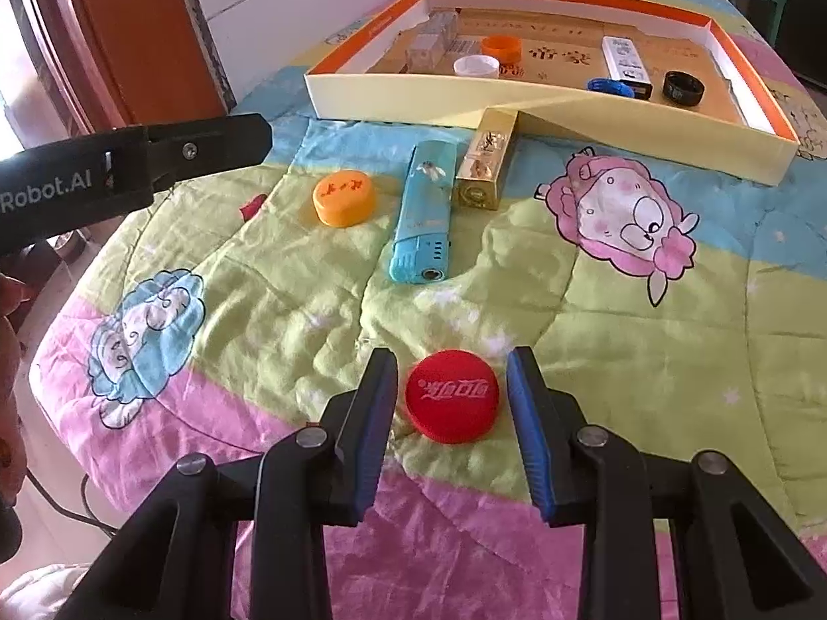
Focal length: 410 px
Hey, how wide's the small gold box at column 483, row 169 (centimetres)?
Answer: About 2.0 cm across.
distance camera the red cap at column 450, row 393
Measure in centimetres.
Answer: Looks like 11.9 cm.
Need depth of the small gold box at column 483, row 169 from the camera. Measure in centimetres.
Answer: The small gold box at column 483, row 169 sits about 17.9 cm away.
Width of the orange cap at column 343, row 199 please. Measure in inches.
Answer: About 1.1 in, judging by the image.
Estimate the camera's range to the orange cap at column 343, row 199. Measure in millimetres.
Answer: About 182 mm from the camera.
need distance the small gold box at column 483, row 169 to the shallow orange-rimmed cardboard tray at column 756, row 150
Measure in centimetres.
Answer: Roughly 15.4 cm in a straight line.
